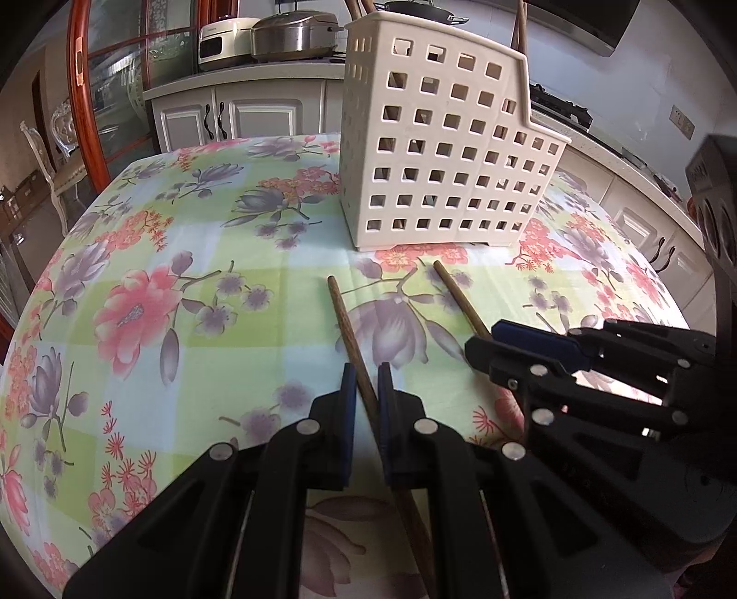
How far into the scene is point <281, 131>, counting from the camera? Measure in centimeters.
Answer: about 66.4 centimeters
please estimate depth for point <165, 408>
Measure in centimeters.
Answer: about 10.8 centimeters
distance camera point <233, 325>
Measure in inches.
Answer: about 5.7 inches
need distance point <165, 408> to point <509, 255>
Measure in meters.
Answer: about 0.258 meters
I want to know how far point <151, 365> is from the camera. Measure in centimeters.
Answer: about 12.0 centimeters
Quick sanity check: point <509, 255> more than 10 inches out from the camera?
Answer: no
